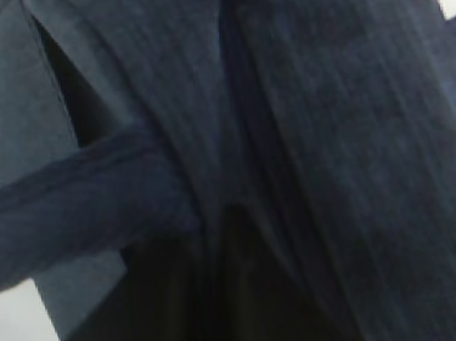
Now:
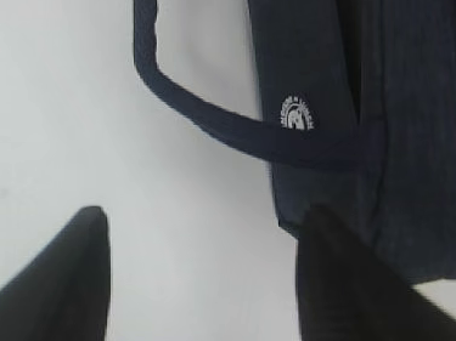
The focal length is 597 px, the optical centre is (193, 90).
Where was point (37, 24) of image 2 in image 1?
out of view
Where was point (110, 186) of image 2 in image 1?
out of view
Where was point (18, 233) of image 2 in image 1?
out of view
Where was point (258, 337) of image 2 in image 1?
out of view
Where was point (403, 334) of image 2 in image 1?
on the gripper
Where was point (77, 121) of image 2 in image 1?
out of view
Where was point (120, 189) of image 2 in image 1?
out of view
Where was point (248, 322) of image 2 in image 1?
out of view
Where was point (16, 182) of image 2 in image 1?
out of view
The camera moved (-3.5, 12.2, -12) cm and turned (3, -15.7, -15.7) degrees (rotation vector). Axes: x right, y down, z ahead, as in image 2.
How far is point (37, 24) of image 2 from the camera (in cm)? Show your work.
In image 1: out of view, so can't triangulate
Depth ≈ 41.3 cm
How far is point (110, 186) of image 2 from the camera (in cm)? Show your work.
In image 1: out of view, so can't triangulate
Depth ≈ 41.1 cm
